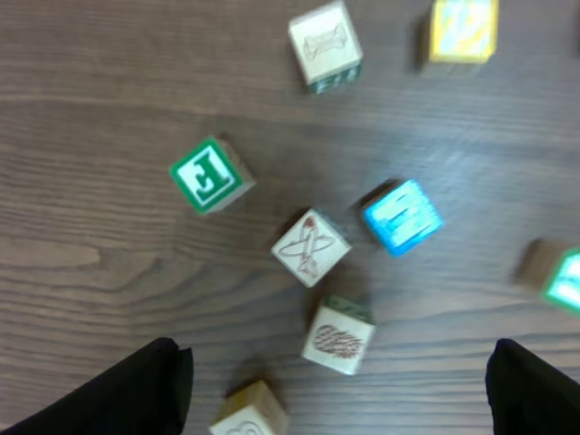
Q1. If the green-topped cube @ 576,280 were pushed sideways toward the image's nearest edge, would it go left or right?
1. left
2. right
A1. 2

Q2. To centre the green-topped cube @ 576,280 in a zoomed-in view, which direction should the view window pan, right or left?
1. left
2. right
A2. 2

